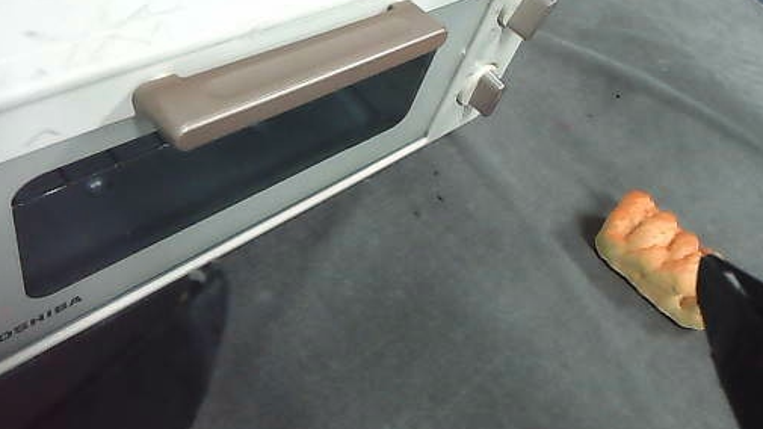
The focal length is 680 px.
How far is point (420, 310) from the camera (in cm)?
43.2
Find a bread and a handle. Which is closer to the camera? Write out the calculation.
Bread: at (657, 254), depth ≈ 48.2 cm
Handle: at (290, 71), depth ≈ 26.4 cm
Comparison: 26.4 < 48.2
Answer: handle
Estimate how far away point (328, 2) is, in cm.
28.3
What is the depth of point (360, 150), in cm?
42.5
